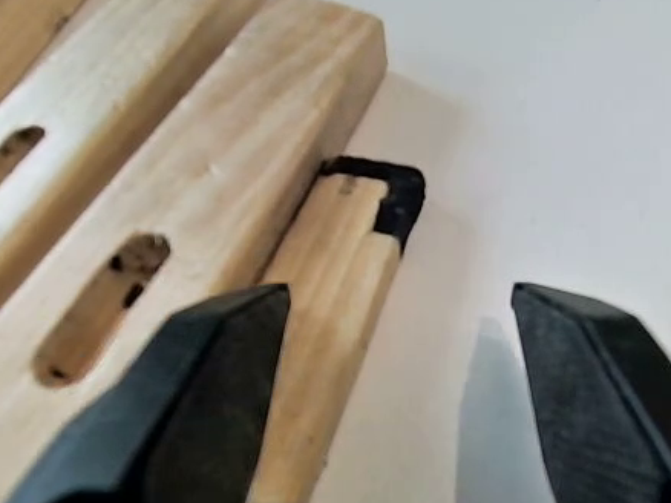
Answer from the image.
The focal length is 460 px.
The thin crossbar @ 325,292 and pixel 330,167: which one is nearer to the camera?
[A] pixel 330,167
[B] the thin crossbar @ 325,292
B
